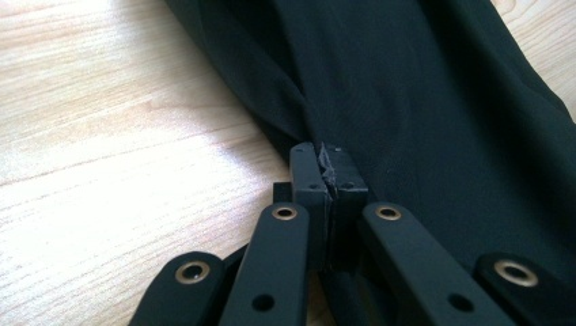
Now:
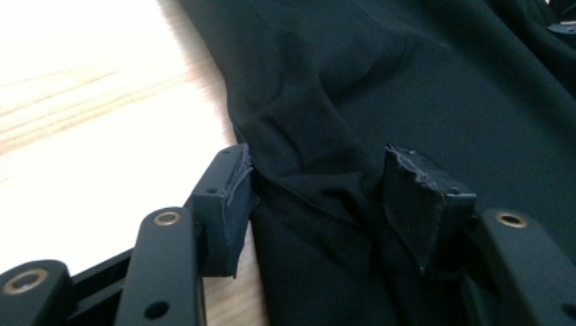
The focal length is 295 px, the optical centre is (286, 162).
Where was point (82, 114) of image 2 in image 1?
[83, 25]
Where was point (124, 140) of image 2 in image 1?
[122, 52]
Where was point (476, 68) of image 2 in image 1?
[439, 32]
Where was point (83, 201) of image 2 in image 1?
[84, 98]
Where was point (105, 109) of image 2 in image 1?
[105, 23]
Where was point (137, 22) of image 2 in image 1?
out of view
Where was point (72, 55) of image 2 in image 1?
out of view
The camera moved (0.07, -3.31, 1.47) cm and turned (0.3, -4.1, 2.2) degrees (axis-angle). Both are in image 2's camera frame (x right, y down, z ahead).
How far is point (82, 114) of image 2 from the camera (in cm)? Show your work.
Same point in image 1: (83, 25)
Lens distortion: small
Corrected for the turn = (83, 25) rotated by (-0.3, 4.1, -2.2) degrees = (108, 40)
Parallax in y = 40 - 114 = -74 px
Pixels from centre = 40 - 162 = -122 px
Depth = (focal length * move down - pixels from centre * move ahead) / parallax = (295 * (-3.31) - (-122) * 1.47) / (-74) = (-976.45 - (-179.34)) / (-74) = -797.11 / (-74) = 10.8 cm
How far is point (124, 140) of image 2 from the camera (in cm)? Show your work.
Same point in image 1: (122, 52)
Lens distortion: small
Corrected for the turn = (122, 52) rotated by (-0.3, 4.1, -2.2) degrees = (145, 63)
Parallax in y = 63 - 140 = -77 px
Pixels from centre = 63 - 162 = -99 px
Depth = (focal length * move down - pixels from centre * move ahead) / parallax = (295 * (-3.31) - (-99) * 1.47) / (-77) = (-976.45 - (-145.53)) / (-77) = -830.92 / (-77) = 10.8 cm
